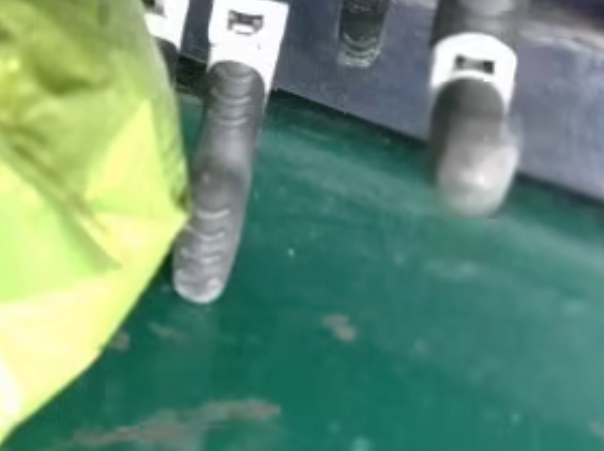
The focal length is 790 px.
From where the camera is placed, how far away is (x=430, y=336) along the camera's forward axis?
0.14 metres

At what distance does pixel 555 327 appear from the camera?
0.493 feet

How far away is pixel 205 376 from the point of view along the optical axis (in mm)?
115

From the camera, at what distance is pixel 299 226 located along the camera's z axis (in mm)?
170

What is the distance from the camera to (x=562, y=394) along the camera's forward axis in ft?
0.42

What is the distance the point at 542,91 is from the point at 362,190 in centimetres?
5.2

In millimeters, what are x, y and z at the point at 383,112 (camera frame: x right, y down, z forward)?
(22, -31, 214)

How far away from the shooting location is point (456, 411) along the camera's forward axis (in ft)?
0.40

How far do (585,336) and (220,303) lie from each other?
0.233 ft

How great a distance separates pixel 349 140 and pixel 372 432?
12.3 centimetres

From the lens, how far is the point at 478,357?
0.444 ft

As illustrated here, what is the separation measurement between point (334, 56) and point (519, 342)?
0.347 ft

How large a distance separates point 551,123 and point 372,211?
5.2 centimetres

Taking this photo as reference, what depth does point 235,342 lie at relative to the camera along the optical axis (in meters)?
0.12

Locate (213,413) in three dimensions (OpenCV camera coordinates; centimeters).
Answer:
(-1.2, 2.6, 10.8)

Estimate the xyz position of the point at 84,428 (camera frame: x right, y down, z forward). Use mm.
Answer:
(-28, 27, 99)

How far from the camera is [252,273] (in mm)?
147
